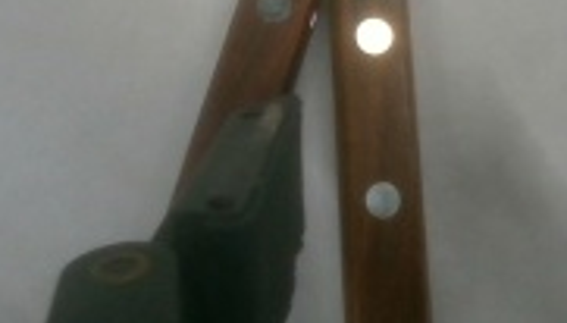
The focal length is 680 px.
Compute the depth of the surface at (239, 86) in camera coordinates. Report lengths in cm. Use a full sentence.
Answer: Measured from the camera, the surface at (239, 86) is 11.9 centimeters away.
Not the pixel distance, the real one: how far is the surface at (299, 45) from the surface at (543, 20)? Report lengths in cm. Use a full sentence.
Answer: Taking depth into account, the surface at (299, 45) and the surface at (543, 20) are 4.7 centimeters apart.
From this vantage point, how far off is the surface at (352, 264)? Report lengths in cm. Use a full sentence.
Answer: The distance between the lens and the surface at (352, 264) is 11.9 centimeters.
Need depth of the surface at (83, 64) from the camera. Report lengths in cm. Use a full sentence.
Answer: The picture puts the surface at (83, 64) at a depth of 13.3 centimeters.
Range to the surface at (299, 45)? Report lengths in cm. Use a full sentence.
Answer: In this image, the depth of the surface at (299, 45) is roughly 11.8 centimeters.
please estimate depth for the surface at (468, 312)
Report lengths in cm. Use a full sentence.
Answer: From where the picture was taken, the surface at (468, 312) is about 12.9 centimeters away.
What's the distance between the surface at (83, 64) and the surface at (352, 264)? Report lengths in cm. Use a full sentence.
Answer: The direct distance between the surface at (83, 64) and the surface at (352, 264) works out to 6.2 centimeters.
